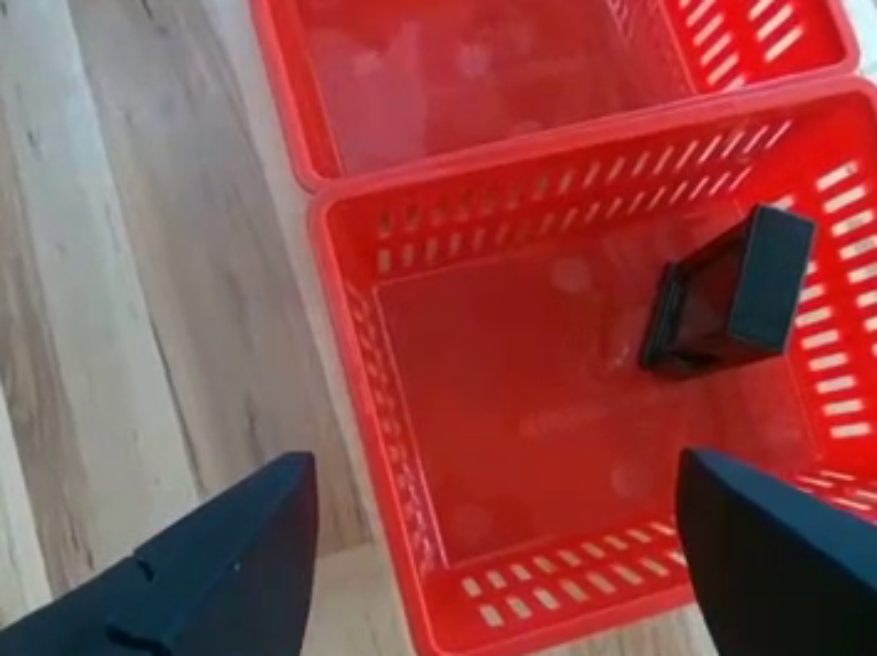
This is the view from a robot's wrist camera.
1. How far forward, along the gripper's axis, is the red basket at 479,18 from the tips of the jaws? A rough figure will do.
0.19m
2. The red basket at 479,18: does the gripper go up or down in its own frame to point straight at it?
up
